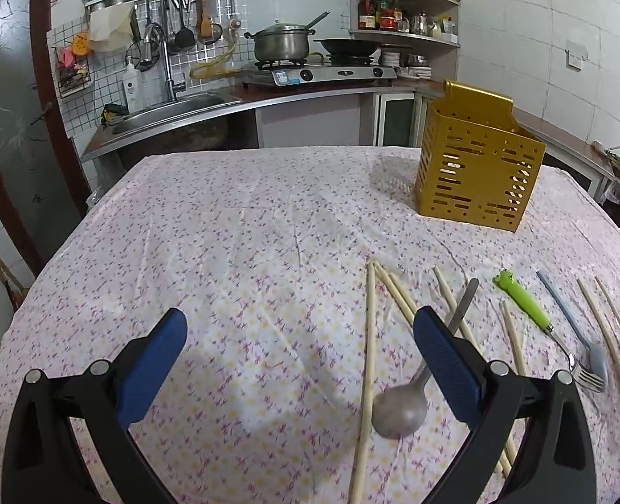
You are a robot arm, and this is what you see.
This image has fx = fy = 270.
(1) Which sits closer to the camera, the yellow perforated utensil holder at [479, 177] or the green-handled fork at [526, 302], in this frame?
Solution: the green-handled fork
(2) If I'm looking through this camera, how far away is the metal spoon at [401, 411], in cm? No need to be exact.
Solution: about 16 centimetres
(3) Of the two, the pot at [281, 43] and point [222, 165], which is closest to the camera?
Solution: point [222, 165]
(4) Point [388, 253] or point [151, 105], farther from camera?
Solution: point [151, 105]
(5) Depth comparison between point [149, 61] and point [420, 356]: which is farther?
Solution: point [149, 61]
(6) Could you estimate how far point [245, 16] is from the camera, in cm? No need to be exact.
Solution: about 100 centimetres
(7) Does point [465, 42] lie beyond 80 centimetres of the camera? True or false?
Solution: true
